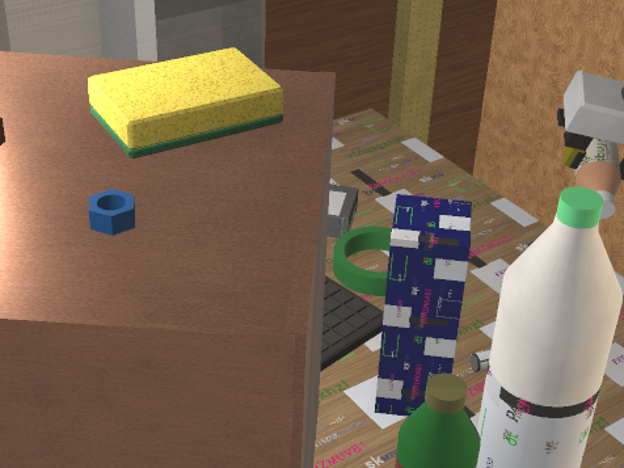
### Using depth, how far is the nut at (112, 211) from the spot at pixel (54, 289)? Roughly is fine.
about 6 centimetres

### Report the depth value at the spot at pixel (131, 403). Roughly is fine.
about 59 centimetres

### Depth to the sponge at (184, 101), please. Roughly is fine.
about 71 centimetres

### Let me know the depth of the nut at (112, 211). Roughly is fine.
about 63 centimetres

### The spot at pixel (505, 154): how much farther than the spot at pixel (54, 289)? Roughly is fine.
about 107 centimetres

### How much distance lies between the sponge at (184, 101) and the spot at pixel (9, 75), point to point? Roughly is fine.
about 16 centimetres

